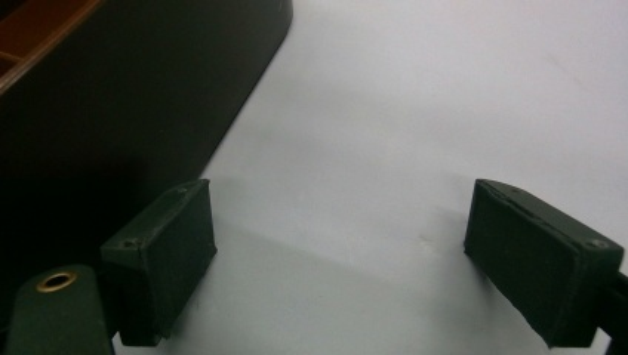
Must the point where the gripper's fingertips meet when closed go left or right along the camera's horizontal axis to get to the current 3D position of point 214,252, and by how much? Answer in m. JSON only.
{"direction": "left", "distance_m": 0.048}

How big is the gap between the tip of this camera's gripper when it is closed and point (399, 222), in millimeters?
37

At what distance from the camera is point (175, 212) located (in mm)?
77

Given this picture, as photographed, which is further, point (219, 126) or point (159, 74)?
point (219, 126)

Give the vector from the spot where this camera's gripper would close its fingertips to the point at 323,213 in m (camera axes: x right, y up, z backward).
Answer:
(-0.004, -0.009, -0.026)

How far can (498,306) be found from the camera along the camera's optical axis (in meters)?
0.12

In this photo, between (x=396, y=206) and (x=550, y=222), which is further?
(x=396, y=206)

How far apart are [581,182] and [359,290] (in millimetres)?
108

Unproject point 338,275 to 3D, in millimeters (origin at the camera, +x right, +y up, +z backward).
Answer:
(10, -39, -126)

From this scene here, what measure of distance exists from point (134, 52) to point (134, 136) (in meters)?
0.03

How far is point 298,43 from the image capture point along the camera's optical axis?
18.8 centimetres

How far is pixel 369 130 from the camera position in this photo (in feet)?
0.52

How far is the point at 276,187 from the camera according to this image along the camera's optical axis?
14.5 centimetres

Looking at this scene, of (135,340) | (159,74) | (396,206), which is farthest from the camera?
(396,206)

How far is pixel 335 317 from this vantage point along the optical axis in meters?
0.12

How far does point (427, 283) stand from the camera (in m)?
0.12

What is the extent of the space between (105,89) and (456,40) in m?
0.18

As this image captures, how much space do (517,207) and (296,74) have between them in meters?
0.13

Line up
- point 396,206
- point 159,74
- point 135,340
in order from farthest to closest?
point 396,206 > point 159,74 > point 135,340

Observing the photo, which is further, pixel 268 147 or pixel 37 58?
pixel 268 147

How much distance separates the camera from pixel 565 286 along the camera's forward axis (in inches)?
2.56

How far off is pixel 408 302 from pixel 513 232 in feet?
0.18

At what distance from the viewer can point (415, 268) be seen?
0.413 feet

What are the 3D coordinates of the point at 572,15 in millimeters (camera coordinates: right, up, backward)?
(151, 94, -186)

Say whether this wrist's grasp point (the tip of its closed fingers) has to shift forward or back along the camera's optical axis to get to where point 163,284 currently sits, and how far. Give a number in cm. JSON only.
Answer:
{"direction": "back", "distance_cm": 4.2}

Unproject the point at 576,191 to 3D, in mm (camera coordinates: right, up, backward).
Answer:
(113, -6, -137)

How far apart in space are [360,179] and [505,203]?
2.71 inches
